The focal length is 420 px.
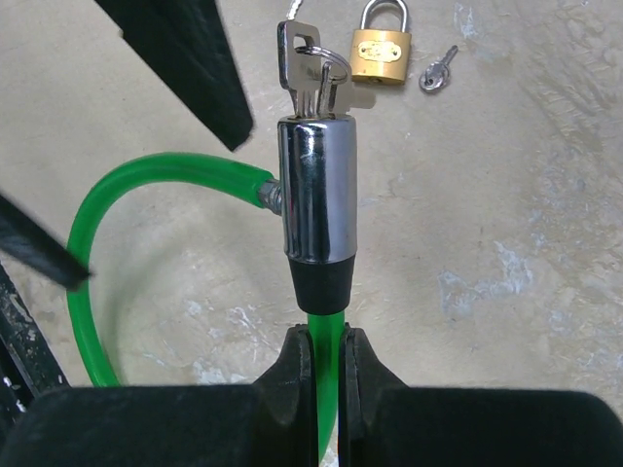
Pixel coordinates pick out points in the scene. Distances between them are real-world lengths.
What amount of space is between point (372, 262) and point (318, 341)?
138 mm

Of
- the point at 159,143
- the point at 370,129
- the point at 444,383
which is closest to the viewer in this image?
the point at 444,383

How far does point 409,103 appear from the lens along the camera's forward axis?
0.27 m

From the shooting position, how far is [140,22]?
12.8 centimetres

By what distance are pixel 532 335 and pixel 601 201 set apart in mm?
89

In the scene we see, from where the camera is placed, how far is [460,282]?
25.1cm

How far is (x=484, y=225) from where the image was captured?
25.1 centimetres

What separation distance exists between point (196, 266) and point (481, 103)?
211 millimetres

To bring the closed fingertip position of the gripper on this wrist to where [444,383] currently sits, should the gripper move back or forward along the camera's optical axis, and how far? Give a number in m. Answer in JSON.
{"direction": "forward", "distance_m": 0.102}

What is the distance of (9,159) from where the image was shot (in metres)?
0.32

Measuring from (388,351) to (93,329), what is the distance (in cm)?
18.8

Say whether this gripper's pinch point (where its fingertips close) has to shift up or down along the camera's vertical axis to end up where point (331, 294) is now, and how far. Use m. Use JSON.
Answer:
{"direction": "up", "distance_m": 0.020}

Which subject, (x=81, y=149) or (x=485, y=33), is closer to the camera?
(x=485, y=33)

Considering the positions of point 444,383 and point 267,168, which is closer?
point 444,383

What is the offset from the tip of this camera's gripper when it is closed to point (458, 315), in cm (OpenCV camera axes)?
(8.2, 1.2, 10.4)

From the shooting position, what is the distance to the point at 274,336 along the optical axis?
0.889 ft

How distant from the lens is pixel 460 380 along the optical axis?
9.70 inches

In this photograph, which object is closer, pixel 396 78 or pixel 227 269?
pixel 396 78

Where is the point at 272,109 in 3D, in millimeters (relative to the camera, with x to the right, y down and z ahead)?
(-26, -82, 284)

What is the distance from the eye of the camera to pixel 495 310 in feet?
0.81

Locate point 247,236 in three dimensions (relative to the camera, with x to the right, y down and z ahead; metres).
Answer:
(-0.041, 0.002, 0.280)

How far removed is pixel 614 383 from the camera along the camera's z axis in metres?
0.23

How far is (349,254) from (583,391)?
0.302 feet

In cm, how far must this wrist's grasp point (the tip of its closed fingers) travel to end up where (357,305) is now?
11.9

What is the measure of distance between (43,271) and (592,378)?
0.27 m

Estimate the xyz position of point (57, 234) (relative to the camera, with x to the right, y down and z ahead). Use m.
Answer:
(-0.179, 0.001, 0.308)

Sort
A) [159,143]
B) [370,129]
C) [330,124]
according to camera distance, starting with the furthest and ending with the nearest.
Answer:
[159,143]
[370,129]
[330,124]
